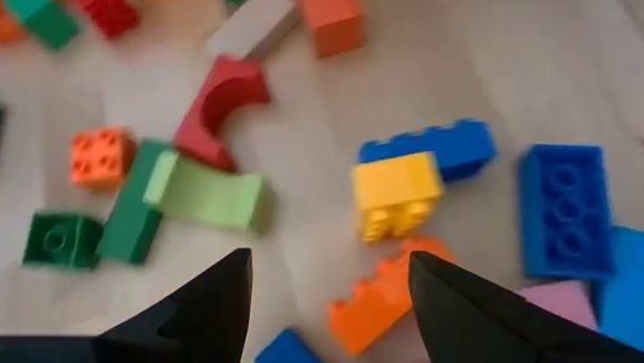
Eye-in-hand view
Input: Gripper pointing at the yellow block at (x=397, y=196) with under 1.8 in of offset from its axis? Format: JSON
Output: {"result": true}
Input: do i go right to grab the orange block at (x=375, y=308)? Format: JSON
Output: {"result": true}
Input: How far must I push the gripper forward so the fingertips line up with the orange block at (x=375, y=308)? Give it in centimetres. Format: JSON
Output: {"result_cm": 5.2}
